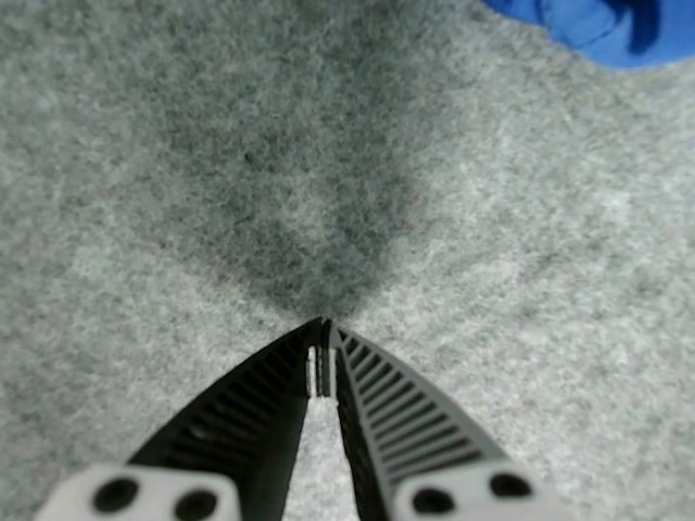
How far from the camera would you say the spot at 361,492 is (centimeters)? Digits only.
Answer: 9.2
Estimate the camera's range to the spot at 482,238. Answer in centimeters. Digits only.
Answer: 12.5
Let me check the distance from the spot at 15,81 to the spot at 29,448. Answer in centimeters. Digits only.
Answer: 9.3
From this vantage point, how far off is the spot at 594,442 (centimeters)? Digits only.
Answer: 14.4
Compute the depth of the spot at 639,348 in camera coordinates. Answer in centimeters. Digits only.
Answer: 13.7
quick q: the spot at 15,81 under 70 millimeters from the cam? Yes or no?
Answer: no
